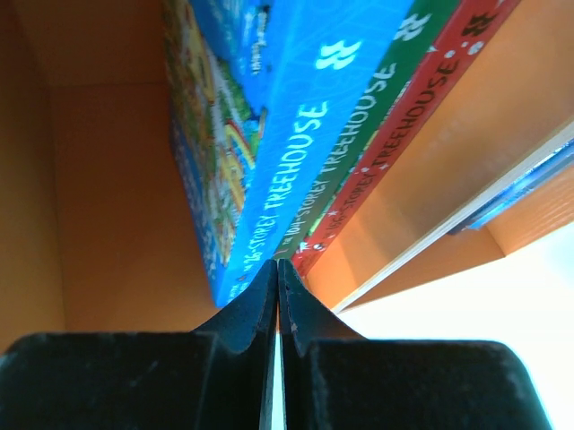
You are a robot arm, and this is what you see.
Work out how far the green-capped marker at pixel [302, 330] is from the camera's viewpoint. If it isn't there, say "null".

null

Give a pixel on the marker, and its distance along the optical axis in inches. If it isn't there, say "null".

null

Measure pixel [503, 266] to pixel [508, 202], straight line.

~3.2 in

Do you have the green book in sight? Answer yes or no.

Yes

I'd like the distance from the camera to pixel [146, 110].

~10.8 in

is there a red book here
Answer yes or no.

Yes

